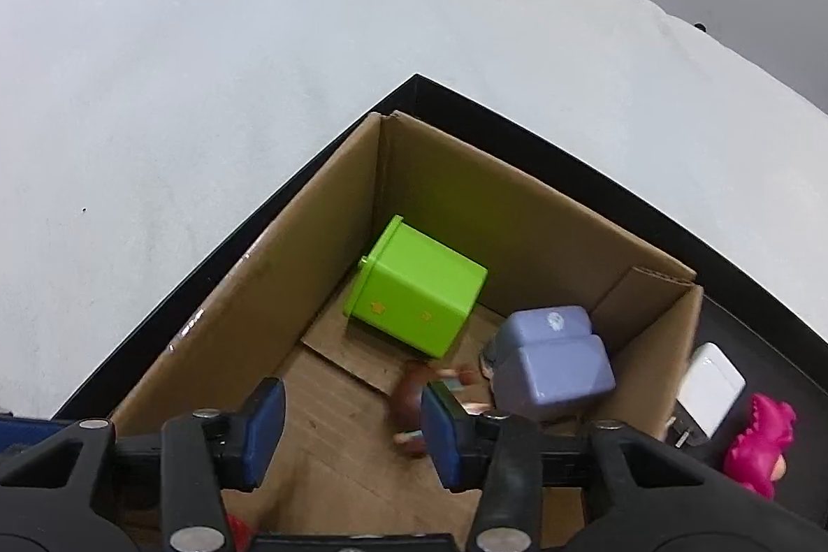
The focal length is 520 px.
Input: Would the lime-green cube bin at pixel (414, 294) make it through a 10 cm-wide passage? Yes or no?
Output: Yes
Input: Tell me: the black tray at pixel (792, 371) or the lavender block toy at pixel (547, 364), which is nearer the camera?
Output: The lavender block toy is nearer the lens.
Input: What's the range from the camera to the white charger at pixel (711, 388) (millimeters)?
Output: About 237 mm.
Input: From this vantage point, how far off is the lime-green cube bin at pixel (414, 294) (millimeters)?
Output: It's roughly 223 mm from the lens.
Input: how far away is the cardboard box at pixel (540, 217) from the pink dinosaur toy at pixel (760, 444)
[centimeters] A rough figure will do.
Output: They're about 19 cm apart.
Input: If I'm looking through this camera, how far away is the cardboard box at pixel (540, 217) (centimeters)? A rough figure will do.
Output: That's 21 cm.
